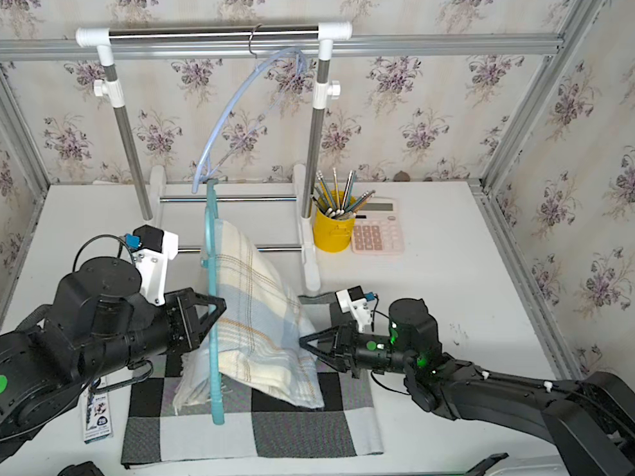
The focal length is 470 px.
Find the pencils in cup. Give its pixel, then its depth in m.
(334, 202), 1.065 m
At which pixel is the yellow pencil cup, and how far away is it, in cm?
(330, 234), 103.7 cm
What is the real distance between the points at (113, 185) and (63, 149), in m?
0.151
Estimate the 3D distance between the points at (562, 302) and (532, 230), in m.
0.182
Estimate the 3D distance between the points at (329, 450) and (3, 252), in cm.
82.4
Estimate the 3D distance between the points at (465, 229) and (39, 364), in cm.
102.2
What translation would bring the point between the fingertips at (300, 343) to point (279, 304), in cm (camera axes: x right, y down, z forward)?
-3.9, -7.5, -4.1
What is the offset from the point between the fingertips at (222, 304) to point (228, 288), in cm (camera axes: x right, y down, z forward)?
0.4, -0.7, 9.4
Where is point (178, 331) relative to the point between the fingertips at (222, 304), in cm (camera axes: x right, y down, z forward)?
-4.0, 1.3, -9.7
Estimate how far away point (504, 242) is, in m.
1.143
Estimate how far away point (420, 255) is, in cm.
109.1
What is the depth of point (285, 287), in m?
0.817
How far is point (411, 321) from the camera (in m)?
0.681
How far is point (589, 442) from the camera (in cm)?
44.3
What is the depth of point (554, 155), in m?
1.047
